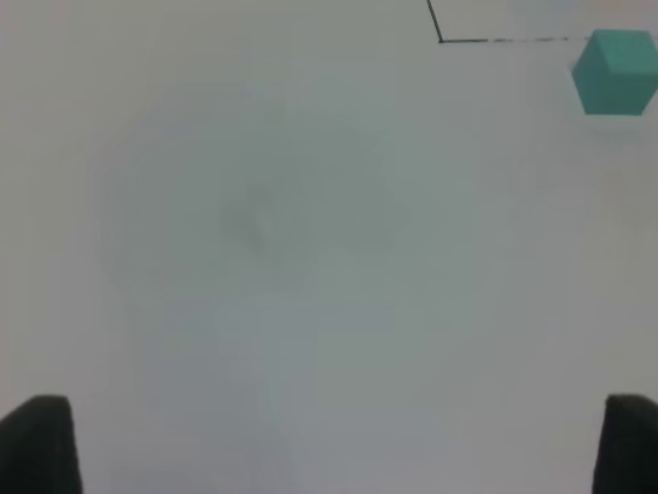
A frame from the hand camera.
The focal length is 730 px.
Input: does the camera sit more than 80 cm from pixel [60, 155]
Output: no
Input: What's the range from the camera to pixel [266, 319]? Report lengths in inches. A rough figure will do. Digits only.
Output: 15
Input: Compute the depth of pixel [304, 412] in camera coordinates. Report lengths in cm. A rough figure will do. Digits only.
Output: 36
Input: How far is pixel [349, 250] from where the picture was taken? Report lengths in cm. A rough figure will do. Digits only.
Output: 41
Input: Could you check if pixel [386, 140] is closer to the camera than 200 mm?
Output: no
